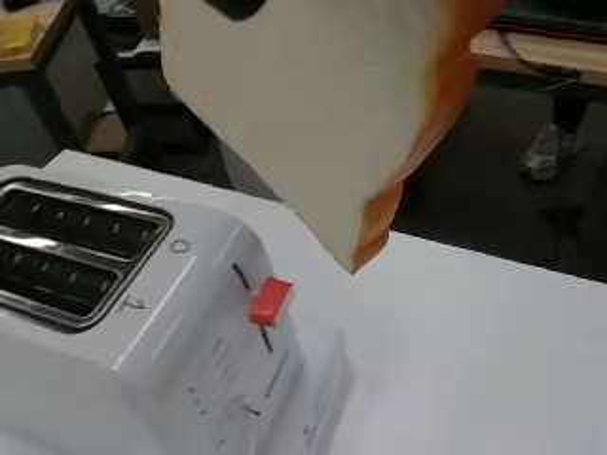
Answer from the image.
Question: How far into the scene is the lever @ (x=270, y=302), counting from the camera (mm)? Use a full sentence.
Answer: Along the camera's viewing axis, the lever @ (x=270, y=302) is 385 millimetres out.

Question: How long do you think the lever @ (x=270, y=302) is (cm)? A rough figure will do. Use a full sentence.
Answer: The length of the lever @ (x=270, y=302) is about 4 centimetres.

